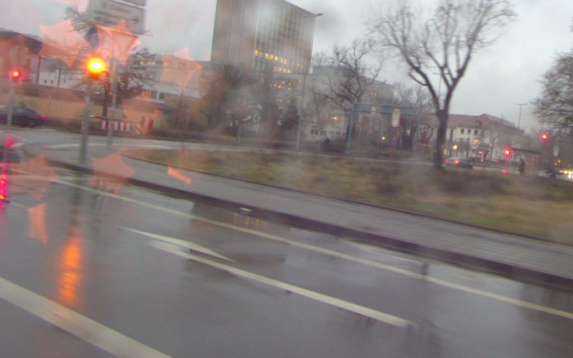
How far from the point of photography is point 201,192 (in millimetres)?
13040

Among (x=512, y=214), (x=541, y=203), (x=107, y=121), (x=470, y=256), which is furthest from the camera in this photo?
(x=107, y=121)

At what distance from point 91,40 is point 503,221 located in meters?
12.7

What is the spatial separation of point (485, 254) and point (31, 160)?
13.5 m

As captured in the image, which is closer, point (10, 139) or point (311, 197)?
point (311, 197)

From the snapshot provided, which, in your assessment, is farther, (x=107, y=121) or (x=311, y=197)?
(x=107, y=121)

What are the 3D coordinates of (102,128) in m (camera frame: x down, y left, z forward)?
(-3.17, 11.61, 37.66)

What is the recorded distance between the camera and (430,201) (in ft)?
45.7

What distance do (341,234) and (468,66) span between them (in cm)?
2335

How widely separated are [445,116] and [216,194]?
19.8m

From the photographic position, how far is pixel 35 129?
1701 cm

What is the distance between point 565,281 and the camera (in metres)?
7.52

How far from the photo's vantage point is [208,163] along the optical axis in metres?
19.1

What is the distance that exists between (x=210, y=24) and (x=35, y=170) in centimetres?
657

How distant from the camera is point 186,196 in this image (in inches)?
509

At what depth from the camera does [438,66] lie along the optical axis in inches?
1160

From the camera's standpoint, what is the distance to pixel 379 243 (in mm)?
9404

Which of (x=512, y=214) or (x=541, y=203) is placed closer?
(x=512, y=214)

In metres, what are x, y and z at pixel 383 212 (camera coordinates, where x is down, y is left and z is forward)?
(0.73, -2.22, 12.31)

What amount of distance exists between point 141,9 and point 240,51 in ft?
10.3

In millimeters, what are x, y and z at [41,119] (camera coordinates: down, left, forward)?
(-1647, 6878, 16981)

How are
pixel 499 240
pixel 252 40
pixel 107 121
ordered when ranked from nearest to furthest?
pixel 499 240 < pixel 252 40 < pixel 107 121

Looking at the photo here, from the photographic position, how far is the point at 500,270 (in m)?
8.15
